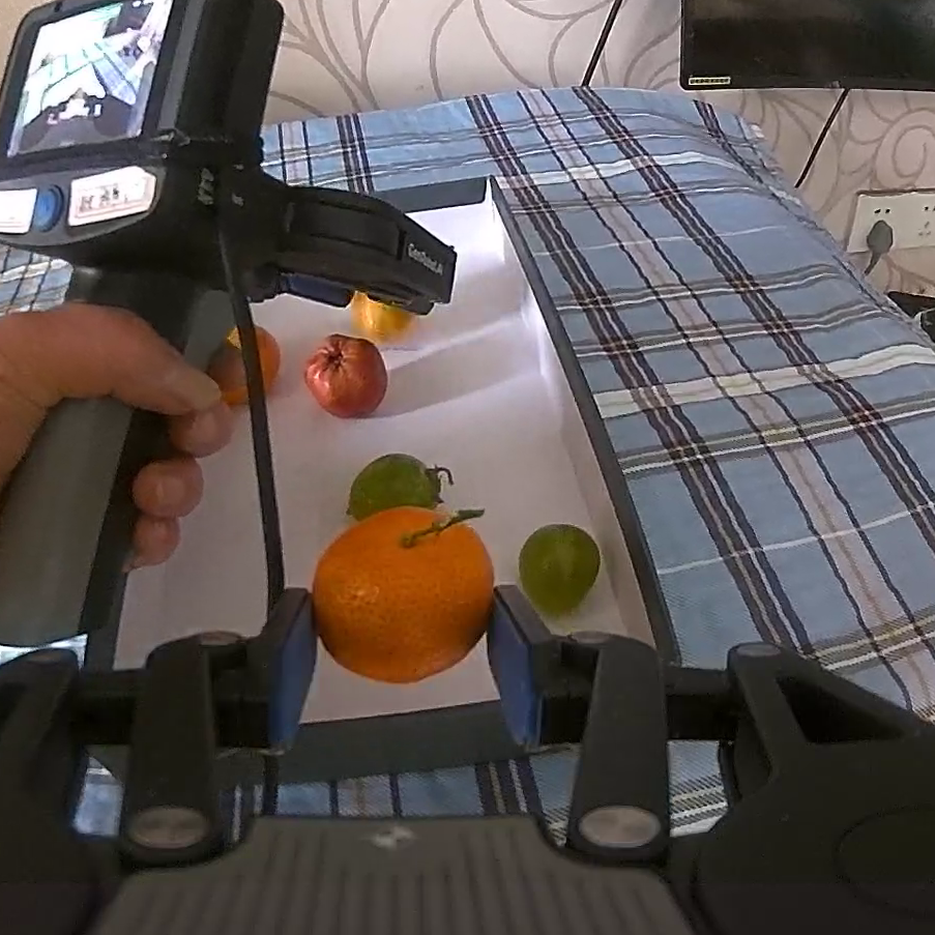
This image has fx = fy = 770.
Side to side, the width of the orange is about 3 cm.
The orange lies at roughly 13 cm from the camera.
